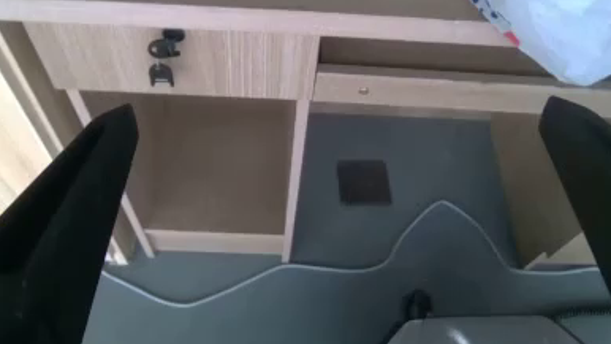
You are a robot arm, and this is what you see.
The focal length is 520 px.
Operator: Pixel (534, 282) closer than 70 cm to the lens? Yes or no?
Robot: no
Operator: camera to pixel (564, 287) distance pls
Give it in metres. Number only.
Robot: 1.045
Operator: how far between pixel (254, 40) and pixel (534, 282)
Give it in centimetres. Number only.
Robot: 82.4
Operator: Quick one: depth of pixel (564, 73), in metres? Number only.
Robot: 0.402
